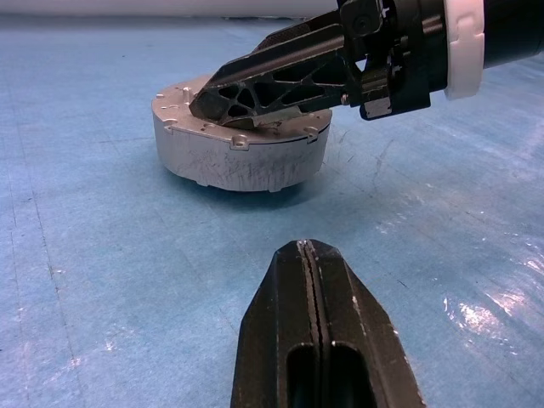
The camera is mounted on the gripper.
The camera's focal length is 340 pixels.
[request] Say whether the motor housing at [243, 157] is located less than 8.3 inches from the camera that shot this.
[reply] yes
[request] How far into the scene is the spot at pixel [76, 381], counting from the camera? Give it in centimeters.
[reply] 9.3 centimeters
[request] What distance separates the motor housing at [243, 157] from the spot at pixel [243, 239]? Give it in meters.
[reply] 0.036 meters
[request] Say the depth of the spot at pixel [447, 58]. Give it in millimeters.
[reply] 117 millimeters
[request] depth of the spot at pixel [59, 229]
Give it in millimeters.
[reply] 137 millimeters
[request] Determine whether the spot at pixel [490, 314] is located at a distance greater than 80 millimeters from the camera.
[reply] yes
